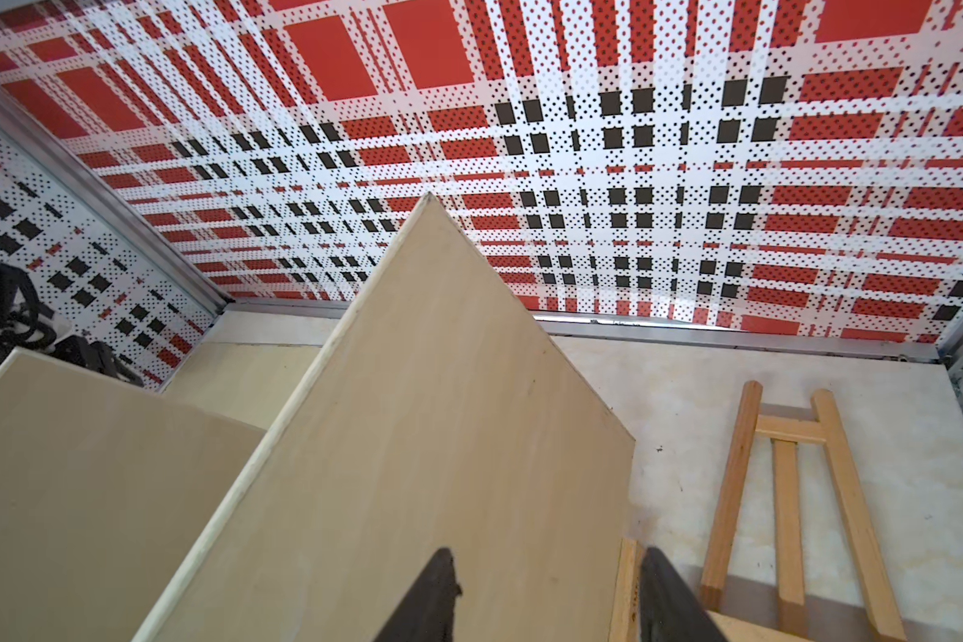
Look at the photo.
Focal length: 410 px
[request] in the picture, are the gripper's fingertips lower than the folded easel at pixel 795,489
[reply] Yes.
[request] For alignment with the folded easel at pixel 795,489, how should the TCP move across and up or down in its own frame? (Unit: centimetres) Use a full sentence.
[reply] The sideways and vertical offset from the gripper's axis to the folded easel at pixel 795,489 is 24.5 cm to the right and 21.1 cm down.
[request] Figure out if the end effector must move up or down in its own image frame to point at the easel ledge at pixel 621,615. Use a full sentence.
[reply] In image space, the end effector points at the easel ledge at pixel 621,615 after moving down.
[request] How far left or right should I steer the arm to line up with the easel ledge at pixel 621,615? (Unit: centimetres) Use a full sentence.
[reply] Compared with the fingertips, the easel ledge at pixel 621,615 sits off to the side by 6.4 cm to the right.
